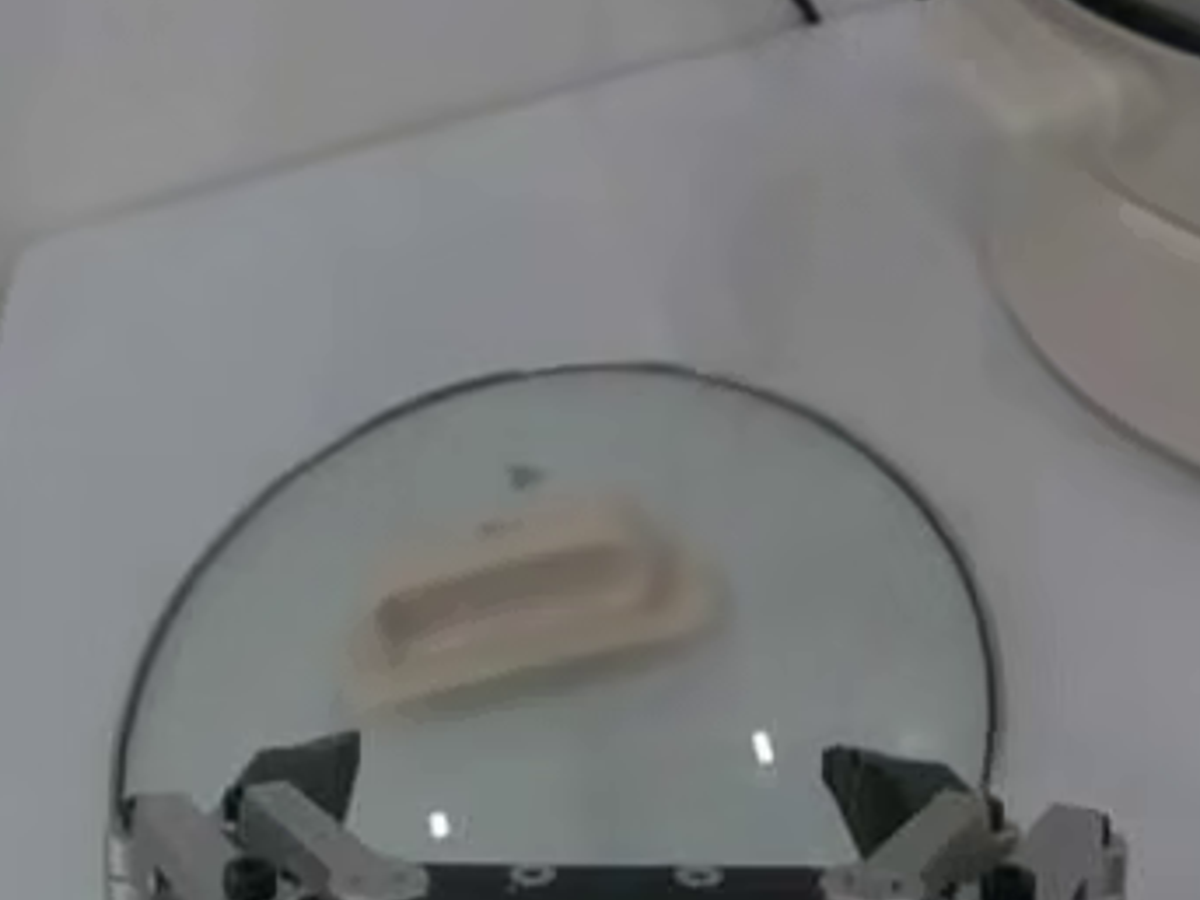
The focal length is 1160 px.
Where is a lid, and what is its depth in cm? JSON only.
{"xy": [593, 579], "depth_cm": 34.2}
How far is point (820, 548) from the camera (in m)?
0.372
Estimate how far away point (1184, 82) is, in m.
0.290
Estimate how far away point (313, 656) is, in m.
0.383
